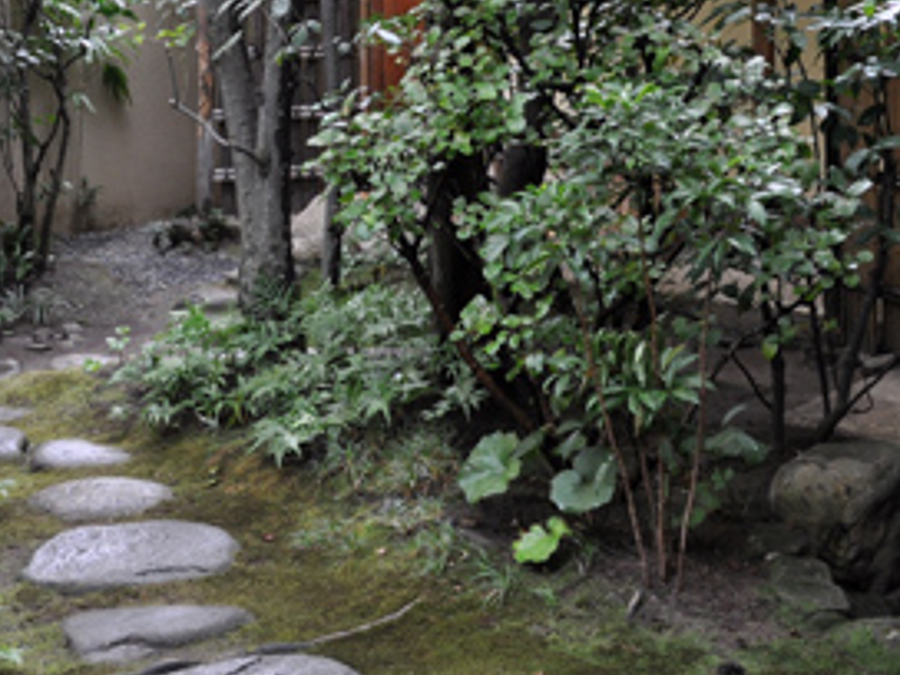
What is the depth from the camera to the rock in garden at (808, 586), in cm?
579.7
